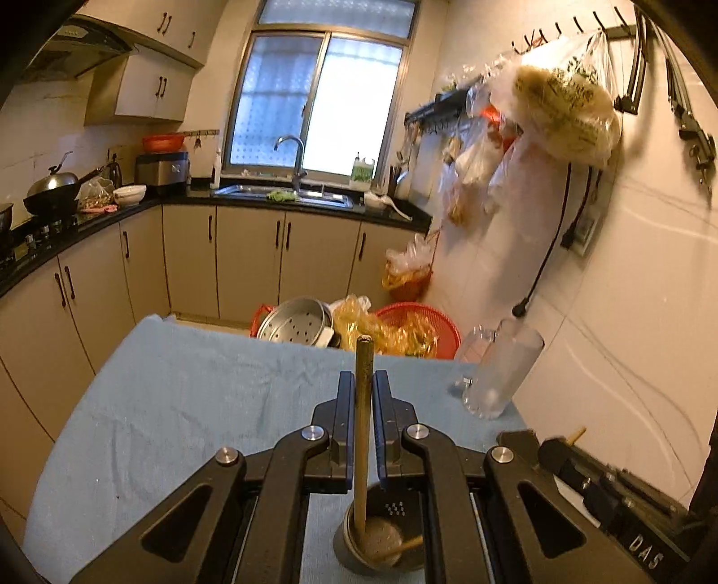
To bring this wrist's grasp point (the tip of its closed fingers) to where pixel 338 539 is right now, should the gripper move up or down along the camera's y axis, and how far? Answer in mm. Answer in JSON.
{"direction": "down", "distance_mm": 169}

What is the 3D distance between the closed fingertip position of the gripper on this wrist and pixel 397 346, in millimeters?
755

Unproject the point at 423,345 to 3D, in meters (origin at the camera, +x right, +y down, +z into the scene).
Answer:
(0.208, 0.117, 0.872)

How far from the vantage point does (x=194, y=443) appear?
25.7 centimetres

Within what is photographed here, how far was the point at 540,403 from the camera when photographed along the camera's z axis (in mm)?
480

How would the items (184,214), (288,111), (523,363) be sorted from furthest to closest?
(288,111) > (184,214) > (523,363)

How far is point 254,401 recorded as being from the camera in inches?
13.33

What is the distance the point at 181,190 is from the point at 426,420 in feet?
5.480

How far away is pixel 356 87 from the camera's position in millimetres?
1439

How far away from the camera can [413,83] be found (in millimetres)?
1374

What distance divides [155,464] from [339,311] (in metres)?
0.635

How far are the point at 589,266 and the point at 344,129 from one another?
174.2 cm

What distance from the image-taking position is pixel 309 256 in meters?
1.350

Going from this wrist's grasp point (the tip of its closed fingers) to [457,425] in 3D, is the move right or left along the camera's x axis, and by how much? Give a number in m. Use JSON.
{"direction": "right", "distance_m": 0.148}

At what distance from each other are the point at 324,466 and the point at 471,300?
87.8cm

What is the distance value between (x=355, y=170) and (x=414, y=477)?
1.860m

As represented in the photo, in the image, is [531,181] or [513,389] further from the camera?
[531,181]

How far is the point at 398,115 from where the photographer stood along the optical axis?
150.4 cm

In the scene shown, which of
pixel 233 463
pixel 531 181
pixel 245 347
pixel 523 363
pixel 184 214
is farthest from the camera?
pixel 184 214

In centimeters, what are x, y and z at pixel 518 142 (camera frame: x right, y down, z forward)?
(34.3, -35.7, 44.0)

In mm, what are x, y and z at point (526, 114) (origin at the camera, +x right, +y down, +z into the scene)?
(304, -354, 338)

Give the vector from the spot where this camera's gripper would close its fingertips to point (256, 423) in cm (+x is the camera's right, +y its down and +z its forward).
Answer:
(-12.9, 11.0, 17.9)

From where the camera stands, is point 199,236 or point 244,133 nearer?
point 199,236

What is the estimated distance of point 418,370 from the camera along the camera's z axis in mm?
468

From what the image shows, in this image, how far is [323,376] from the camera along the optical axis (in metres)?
0.410

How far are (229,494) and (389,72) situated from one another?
2158 millimetres

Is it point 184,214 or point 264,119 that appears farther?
point 264,119
